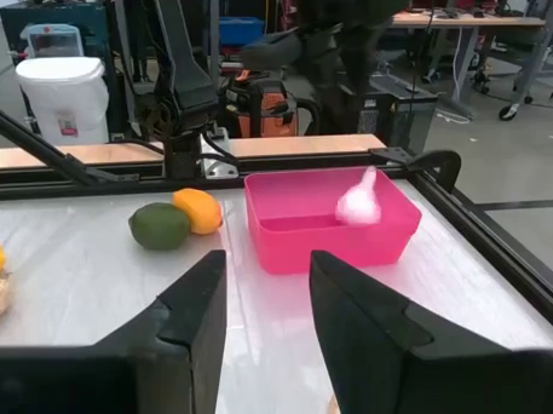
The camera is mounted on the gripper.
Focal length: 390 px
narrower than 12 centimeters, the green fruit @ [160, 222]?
Yes.

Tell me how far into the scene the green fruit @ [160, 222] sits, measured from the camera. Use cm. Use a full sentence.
The estimated depth of the green fruit @ [160, 222] from the camera is 46.0 centimeters.

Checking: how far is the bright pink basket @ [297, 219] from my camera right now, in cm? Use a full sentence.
The camera sees the bright pink basket @ [297, 219] at a depth of 53.0 centimeters.

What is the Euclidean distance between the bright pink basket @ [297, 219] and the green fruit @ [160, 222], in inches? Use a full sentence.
Taking depth into account, the bright pink basket @ [297, 219] and the green fruit @ [160, 222] are 7.3 inches apart.

